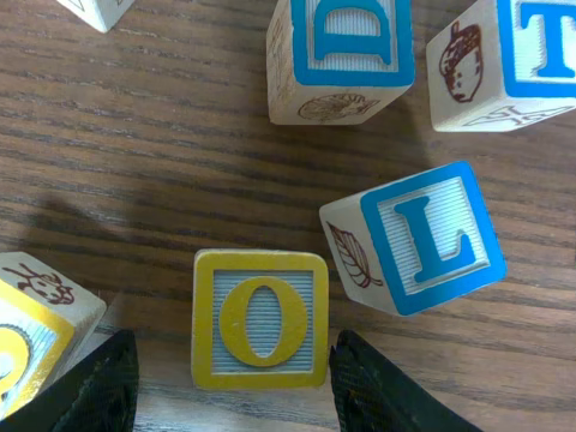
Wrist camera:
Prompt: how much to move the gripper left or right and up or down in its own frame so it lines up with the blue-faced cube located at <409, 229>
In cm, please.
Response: 4.2 cm to the right / 3.0 cm up

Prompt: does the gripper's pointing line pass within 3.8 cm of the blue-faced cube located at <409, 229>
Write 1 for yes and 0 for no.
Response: 0

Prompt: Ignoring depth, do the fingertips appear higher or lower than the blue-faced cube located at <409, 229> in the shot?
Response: lower

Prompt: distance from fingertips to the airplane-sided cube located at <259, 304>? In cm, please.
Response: roughly 1.9 cm

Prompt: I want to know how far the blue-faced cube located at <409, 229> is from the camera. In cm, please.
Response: roughly 9.0 cm

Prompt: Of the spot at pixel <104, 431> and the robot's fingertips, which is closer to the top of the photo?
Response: the robot's fingertips

